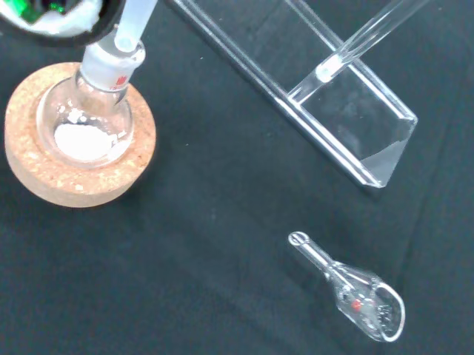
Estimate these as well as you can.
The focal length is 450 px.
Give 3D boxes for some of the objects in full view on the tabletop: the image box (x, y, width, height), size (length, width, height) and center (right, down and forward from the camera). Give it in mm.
1. glass weighing funnel: [289, 231, 116, 111], [104, 31, 30], [78, 78, 319] mm

